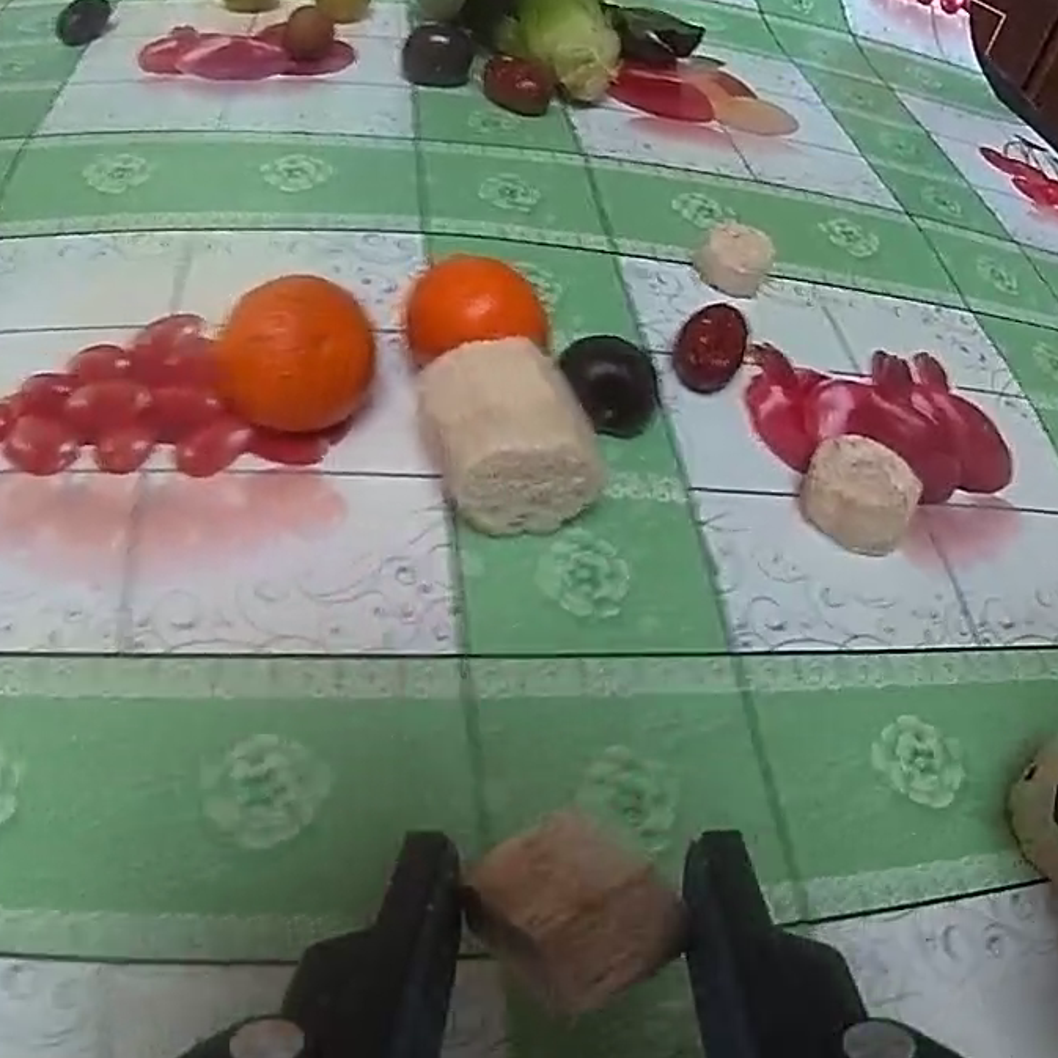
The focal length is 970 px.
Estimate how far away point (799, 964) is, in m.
0.088
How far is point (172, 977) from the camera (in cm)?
14.1
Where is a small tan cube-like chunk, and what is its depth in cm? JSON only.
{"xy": [574, 926], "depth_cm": 10.7}
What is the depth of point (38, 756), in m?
0.157
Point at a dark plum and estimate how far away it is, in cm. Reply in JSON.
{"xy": [609, 384], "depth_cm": 21.9}
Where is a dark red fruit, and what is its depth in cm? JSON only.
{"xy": [711, 345], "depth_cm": 24.2}
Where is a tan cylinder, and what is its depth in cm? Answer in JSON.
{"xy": [506, 455], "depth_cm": 18.6}
